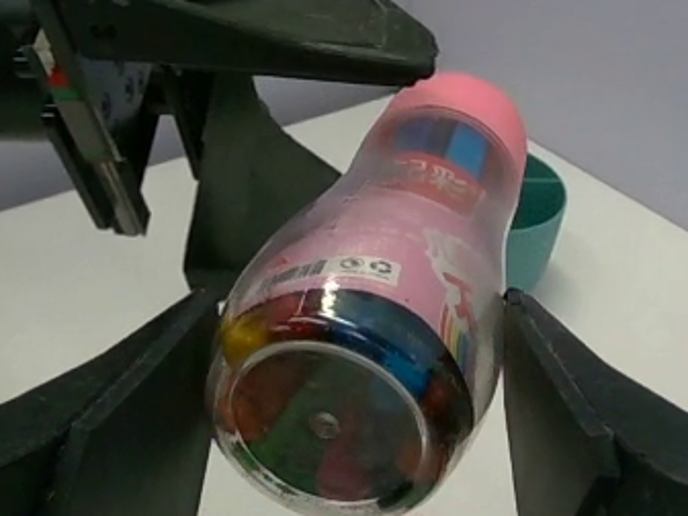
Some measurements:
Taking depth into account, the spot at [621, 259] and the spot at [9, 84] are 64.5 centimeters apart.
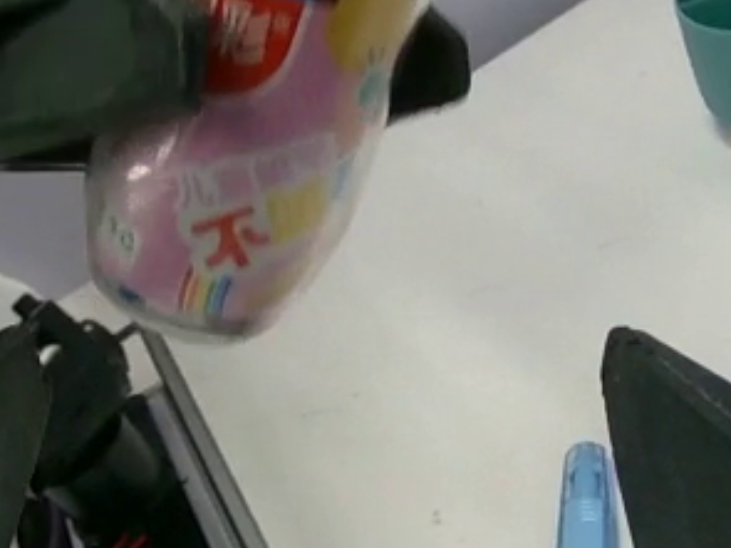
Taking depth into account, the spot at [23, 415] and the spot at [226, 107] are 5.5 centimeters apart.
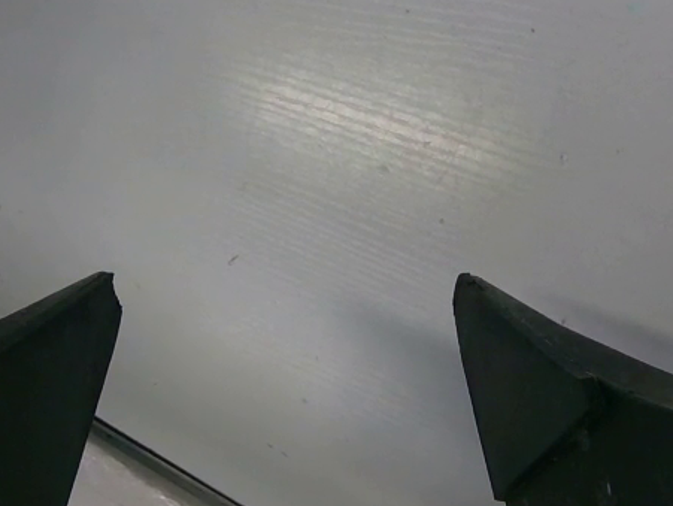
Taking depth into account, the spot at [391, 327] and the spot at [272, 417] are 7.2 centimeters apart.
